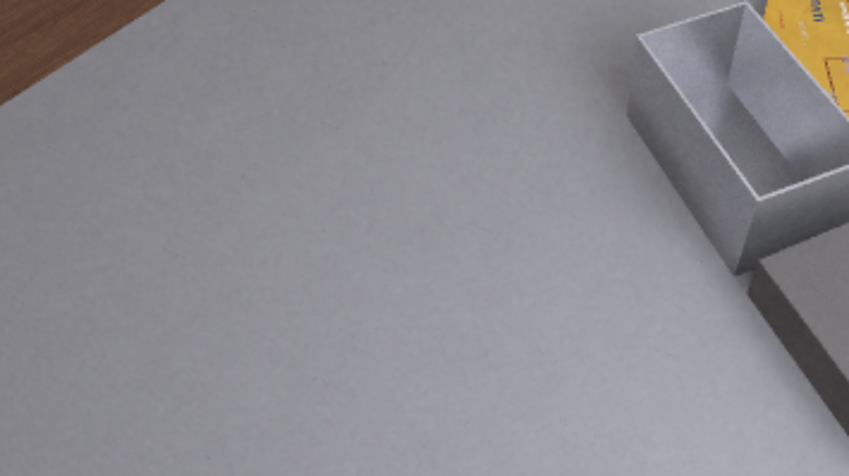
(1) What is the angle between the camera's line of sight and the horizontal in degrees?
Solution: 55°.
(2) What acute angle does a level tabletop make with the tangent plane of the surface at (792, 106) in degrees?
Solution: 90°.
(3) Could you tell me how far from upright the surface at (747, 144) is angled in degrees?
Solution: 90°.
